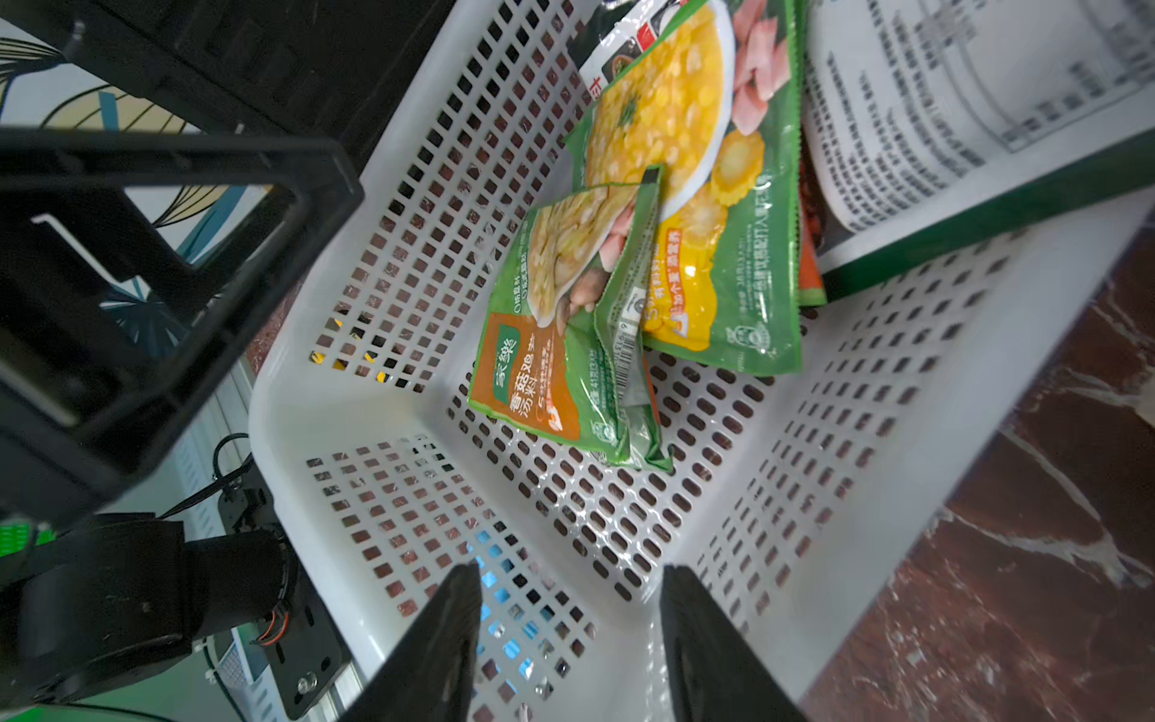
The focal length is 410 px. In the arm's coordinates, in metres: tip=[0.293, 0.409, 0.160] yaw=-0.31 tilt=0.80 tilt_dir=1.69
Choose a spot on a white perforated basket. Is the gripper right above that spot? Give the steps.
White perforated basket: at (824, 459)
Where the gripper would land: (670, 518)
Gap right in the image ~ 0.065 m
Gap up in the image ~ 0.028 m
Image right, in the arm's axes = (cos(yaw), sin(yaw)) = (cos(-0.31), sin(-0.31)) = (0.952, -0.305)
Image up, in the arm's axes = (-sin(yaw), cos(yaw)) = (0.305, 0.952)
Move = gap right * image right + gap up * image up = 0.065 * (0.952, -0.305) + 0.028 * (0.305, 0.952) = (0.070, 0.007) m
Goal = tip + move = (0.293, 0.409) + (0.070, 0.007) = (0.363, 0.416) m
Length of the move = sqrt(0.070**2 + 0.007**2) = 0.070 m
Lined up (within 0.02 m)? 0.070 >= 0.02, so no
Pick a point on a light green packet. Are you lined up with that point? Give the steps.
Light green packet: at (559, 367)
Where the gripper would land: (670, 518)
Gap right in the image ~ -0.035 m
Gap up in the image ~ 0.067 m
Image right, in the arm's axes = (cos(yaw), sin(yaw)) = (cos(-0.31), sin(-0.31)) = (0.952, -0.305)
Image up, in the arm's axes = (-sin(yaw), cos(yaw)) = (0.305, 0.952)
Move = gap right * image right + gap up * image up = -0.035 * (0.952, -0.305) + 0.067 * (0.305, 0.952) = (-0.013, 0.074) m
Goal = tip + move = (0.293, 0.409) + (-0.013, 0.074) = (0.280, 0.483) m
Length of the move = sqrt((-0.013)**2 + 0.074**2) = 0.075 m
Lined up (within 0.02 m)? 0.075 >= 0.02, so no
